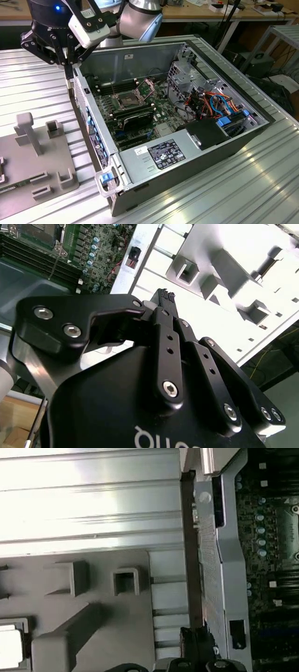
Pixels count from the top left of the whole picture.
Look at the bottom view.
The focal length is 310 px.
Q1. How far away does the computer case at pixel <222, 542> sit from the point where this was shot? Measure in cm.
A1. Depth: 21.3 cm.

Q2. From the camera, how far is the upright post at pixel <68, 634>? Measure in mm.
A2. Approximately 248 mm.

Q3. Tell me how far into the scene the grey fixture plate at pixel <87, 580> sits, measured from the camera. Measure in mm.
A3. Around 377 mm.

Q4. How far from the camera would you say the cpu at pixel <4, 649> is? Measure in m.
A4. Around 0.371 m.

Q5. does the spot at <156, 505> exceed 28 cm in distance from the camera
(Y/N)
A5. Y

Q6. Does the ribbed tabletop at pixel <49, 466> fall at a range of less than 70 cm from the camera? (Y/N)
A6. Y

